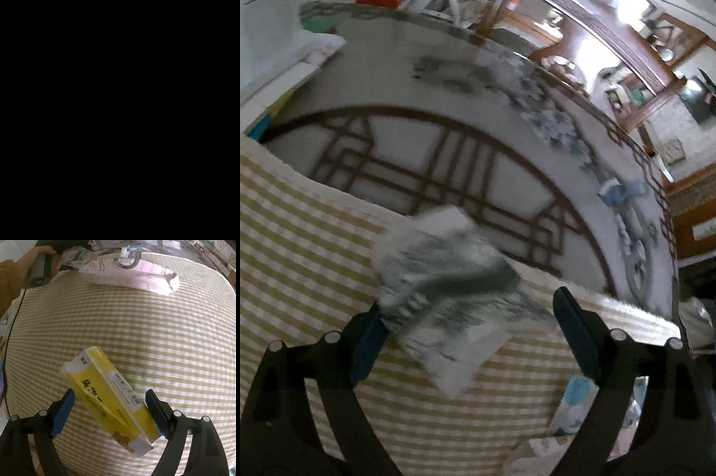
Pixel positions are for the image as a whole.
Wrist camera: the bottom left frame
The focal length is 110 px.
how much further back is the surface at 55,363 compared to the cloth seen at 164,340
~2.7 cm.
how much further back is the long pink wrapper seen at 135,276 compared to the yellow carton seen at 109,400
~5.2 cm.
Compute the depth of the surface at 162,295 in camera coordinates.
~15.6 cm.
What's the z-distance of the surface at 118,361 from the camera?
~14.4 cm.
Does the surface at 134,353 lie beyond 40 cm of the camera?
Nope.
